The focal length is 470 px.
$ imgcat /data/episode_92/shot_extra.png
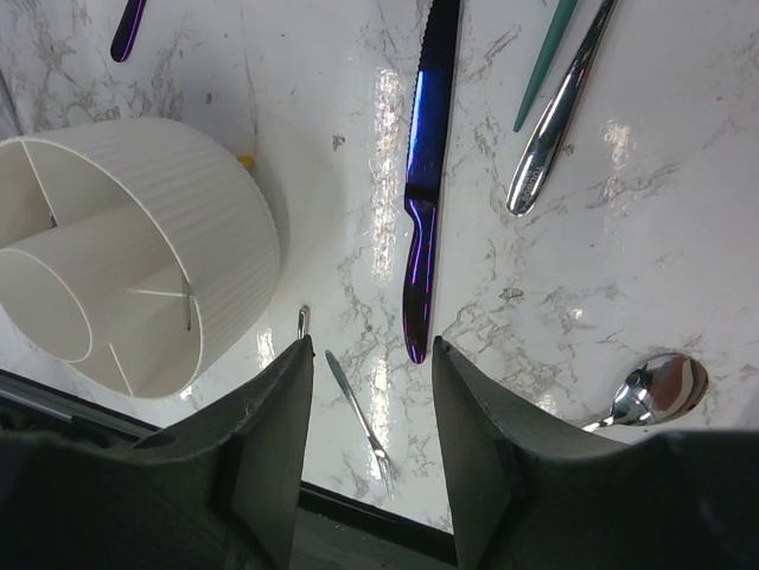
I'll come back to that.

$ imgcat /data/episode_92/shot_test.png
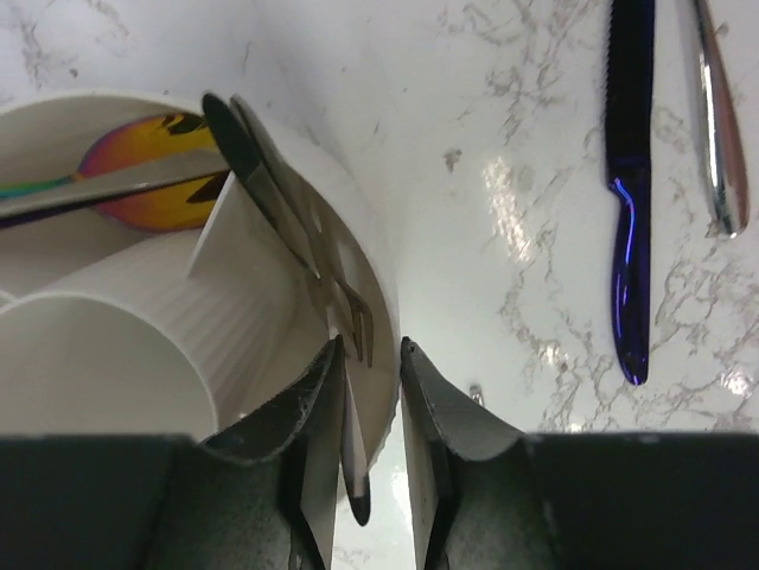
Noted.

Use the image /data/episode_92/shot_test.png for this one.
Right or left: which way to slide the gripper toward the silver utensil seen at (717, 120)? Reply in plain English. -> Right, that's it.
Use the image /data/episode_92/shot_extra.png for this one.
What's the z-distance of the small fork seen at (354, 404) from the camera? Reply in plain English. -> 344 mm, roughly.
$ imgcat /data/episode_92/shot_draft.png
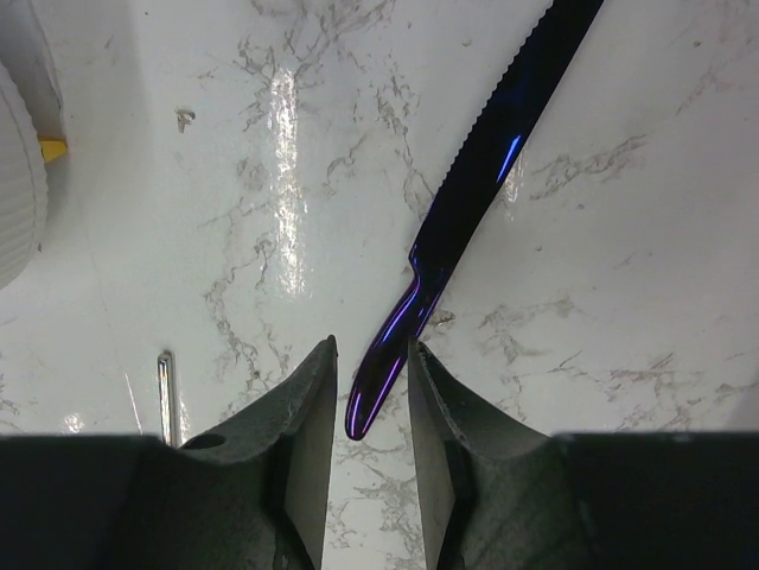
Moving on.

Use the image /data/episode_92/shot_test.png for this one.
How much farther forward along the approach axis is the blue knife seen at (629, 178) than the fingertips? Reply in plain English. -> 86 mm in the pointing direction.
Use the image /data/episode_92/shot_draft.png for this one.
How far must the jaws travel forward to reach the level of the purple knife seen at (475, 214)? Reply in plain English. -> That'd be 50 mm.
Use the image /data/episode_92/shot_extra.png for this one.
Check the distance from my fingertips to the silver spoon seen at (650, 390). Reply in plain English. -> Estimated at 187 mm.
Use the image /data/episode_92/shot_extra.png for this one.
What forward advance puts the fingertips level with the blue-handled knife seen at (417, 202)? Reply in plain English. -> Approximately 115 mm.
